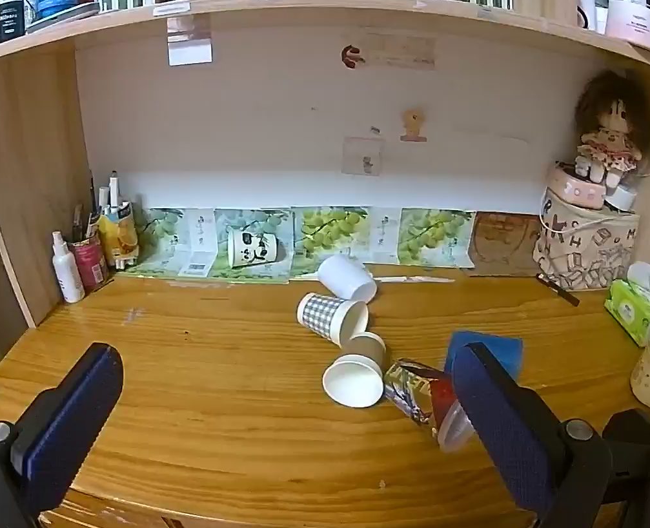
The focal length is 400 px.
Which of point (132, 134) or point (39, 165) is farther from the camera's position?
point (132, 134)

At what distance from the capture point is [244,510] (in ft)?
1.052

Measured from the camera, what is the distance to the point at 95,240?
23.82 inches

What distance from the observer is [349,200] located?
709 millimetres

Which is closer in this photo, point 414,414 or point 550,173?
point 414,414

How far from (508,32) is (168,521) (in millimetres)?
866

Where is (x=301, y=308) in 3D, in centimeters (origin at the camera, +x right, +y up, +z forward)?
(-3.1, -6.1, 53.7)

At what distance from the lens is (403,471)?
367mm

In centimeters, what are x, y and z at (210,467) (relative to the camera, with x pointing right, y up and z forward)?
(-11.3, -21.4, 36.0)

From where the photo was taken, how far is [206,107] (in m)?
0.620

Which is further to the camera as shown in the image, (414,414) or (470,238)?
(470,238)

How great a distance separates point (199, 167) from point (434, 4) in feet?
1.647

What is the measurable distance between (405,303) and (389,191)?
0.207m

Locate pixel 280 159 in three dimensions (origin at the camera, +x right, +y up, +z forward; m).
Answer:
(-0.076, 0.181, 0.670)

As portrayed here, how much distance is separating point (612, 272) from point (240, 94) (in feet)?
2.532

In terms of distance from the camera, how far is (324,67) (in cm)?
59.1

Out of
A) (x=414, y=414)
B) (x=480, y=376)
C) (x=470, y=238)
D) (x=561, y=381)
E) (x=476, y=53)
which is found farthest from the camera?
(x=470, y=238)

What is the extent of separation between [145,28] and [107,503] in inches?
27.69

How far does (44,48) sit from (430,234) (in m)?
0.770

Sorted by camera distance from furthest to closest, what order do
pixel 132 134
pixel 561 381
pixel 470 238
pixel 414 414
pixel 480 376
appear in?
pixel 470 238
pixel 132 134
pixel 561 381
pixel 414 414
pixel 480 376

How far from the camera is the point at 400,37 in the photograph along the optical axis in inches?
22.23

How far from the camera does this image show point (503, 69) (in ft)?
1.918

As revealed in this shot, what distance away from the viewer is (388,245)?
75.2cm
